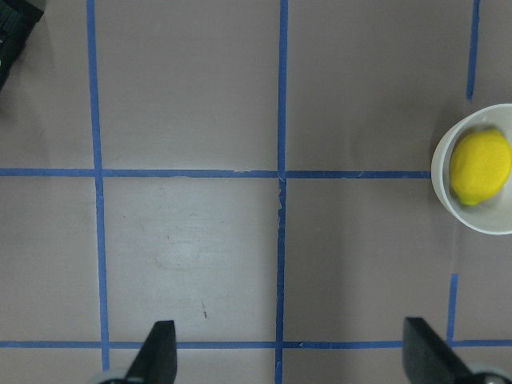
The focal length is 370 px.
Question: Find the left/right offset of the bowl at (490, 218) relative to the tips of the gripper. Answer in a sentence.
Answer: My estimate is 279 mm right.

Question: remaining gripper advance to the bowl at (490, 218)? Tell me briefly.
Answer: 312 mm from the fingertips.

